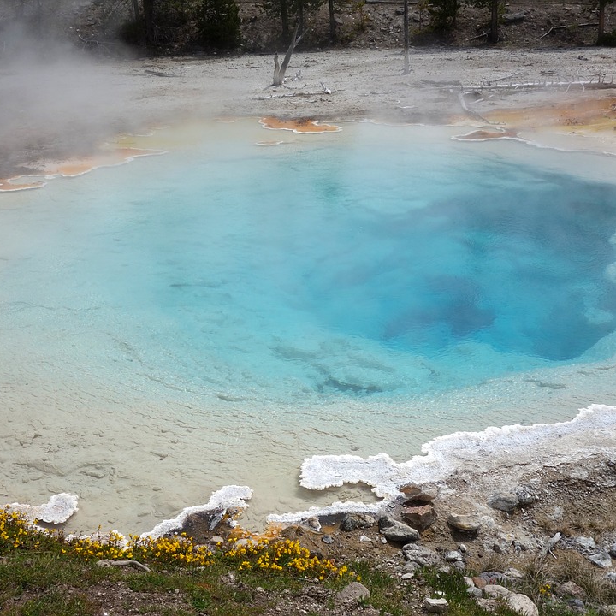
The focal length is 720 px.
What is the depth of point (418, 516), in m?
3.633
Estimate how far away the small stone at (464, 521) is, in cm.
357.0
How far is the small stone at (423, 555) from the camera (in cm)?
337.9
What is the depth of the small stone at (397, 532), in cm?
353.5
